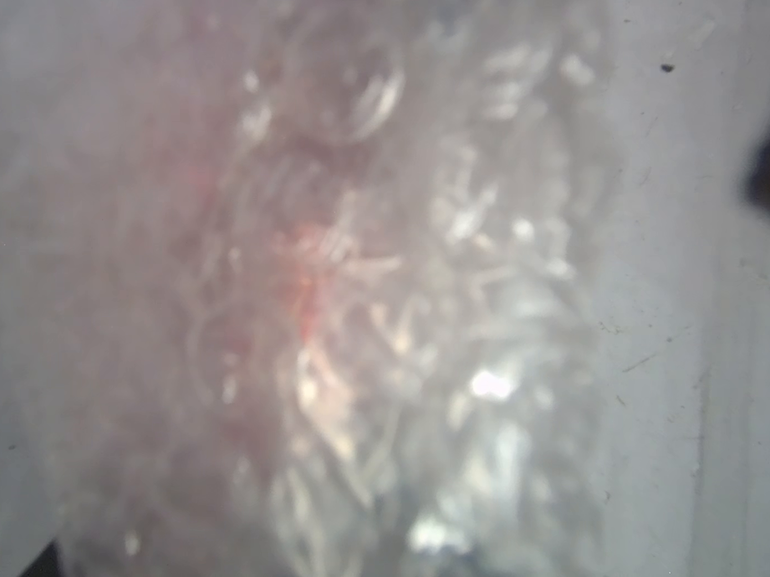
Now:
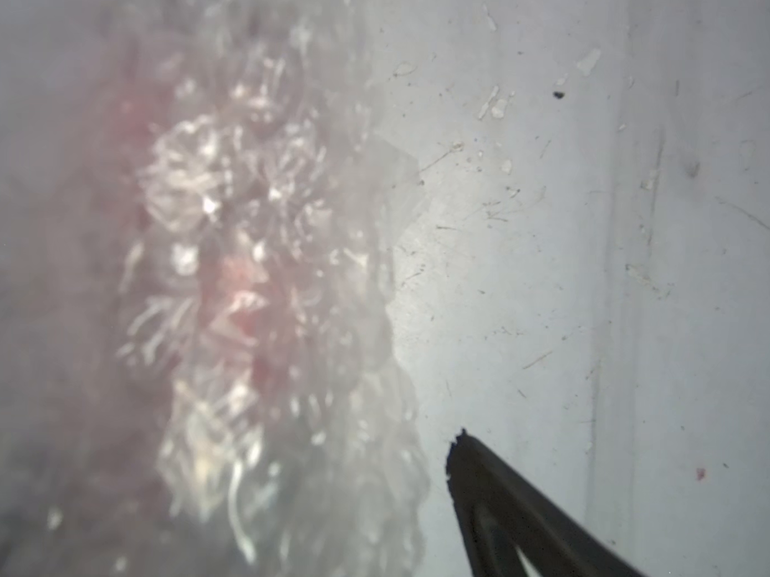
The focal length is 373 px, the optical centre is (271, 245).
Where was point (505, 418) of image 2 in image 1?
[601, 428]
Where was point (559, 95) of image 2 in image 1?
[667, 68]
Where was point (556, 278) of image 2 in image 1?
[662, 271]
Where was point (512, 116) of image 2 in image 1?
[616, 89]
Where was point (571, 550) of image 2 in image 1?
on the gripper
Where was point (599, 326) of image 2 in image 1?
[709, 328]
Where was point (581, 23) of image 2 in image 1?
out of view
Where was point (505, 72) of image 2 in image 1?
[610, 40]
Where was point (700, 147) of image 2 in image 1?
out of view
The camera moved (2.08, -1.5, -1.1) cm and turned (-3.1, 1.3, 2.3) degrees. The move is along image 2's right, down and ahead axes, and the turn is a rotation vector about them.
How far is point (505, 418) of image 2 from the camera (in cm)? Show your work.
Match in image 1: (601, 428)
Lens distortion: small, but non-square pixels can throw off triangulation
Estimated depth ≈ 13.8 cm
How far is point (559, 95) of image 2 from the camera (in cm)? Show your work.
Match in image 1: (667, 68)
Lens distortion: small, but non-square pixels can throw off triangulation
Estimated depth ≈ 12.6 cm
